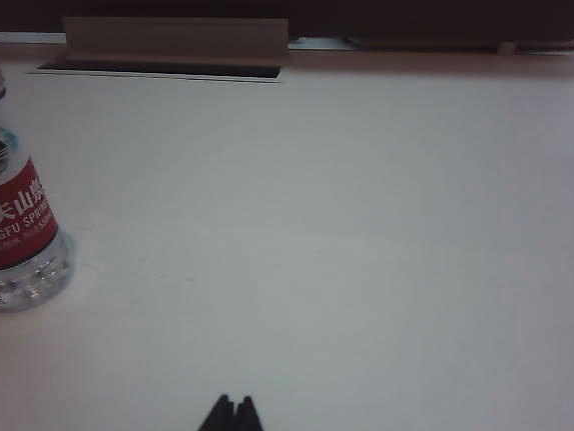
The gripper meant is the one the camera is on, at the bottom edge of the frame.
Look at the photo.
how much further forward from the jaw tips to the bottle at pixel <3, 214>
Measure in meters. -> The bottle at pixel <3, 214>: 0.160 m.
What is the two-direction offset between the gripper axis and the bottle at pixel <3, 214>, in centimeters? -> Move the gripper 14.9 cm left and 4.1 cm down.
